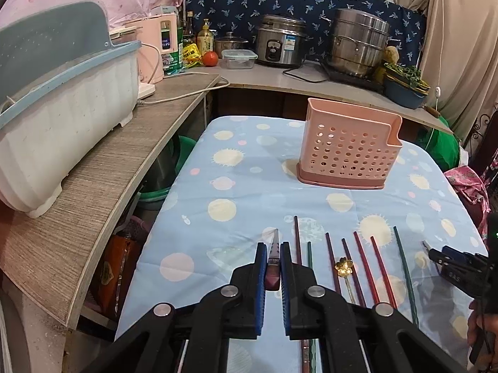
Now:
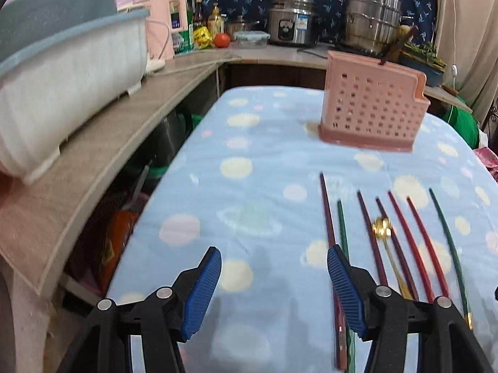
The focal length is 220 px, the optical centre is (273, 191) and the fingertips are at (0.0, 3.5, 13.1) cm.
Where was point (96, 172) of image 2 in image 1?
[102, 218]
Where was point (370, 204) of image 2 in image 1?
[336, 244]
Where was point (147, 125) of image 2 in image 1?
[142, 168]
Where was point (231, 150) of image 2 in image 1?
[217, 191]
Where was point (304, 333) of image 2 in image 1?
[277, 349]
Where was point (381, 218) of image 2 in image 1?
[344, 259]
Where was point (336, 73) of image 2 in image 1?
[314, 123]
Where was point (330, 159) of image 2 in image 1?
[305, 201]
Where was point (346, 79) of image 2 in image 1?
[323, 129]
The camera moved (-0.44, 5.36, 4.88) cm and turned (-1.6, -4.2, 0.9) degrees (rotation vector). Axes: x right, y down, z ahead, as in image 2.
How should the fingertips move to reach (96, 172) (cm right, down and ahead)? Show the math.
In image 1: (102, 218)
Lens distortion: too large to triangulate
Depth ≈ 19.1 cm
Right of the camera ≈ -20.2 cm
Down from the camera ≈ -2.1 cm
Offset = (right, down, depth) − fingertips = (-20.2, -2.1, 19.1) − (0.0, 3.5, 13.1) = (-20.2, -5.6, 6.0) cm
Between the fingers? no
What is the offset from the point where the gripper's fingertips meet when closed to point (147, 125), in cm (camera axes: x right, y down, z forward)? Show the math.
In image 1: (142, 168)
Lens distortion: too large to triangulate
Depth ≈ 26.8 cm
Right of the camera ≈ -18.0 cm
Down from the camera ≈ -9.4 cm
Offset = (right, down, depth) − fingertips = (-18.0, -9.4, 26.8) − (0.0, 3.5, 13.1) = (-18.0, -12.9, 13.7) cm
Between the fingers? no
